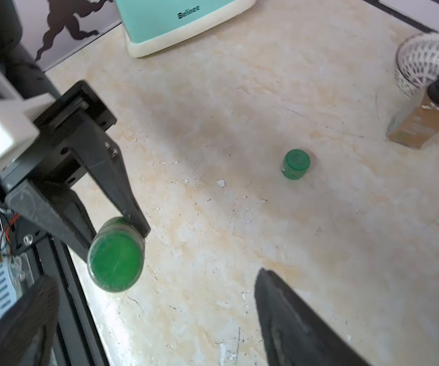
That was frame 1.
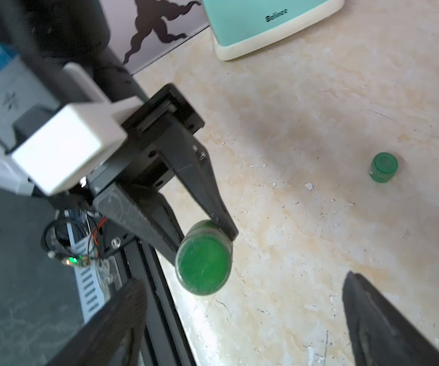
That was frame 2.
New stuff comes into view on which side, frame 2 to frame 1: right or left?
right

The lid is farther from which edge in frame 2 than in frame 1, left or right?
left

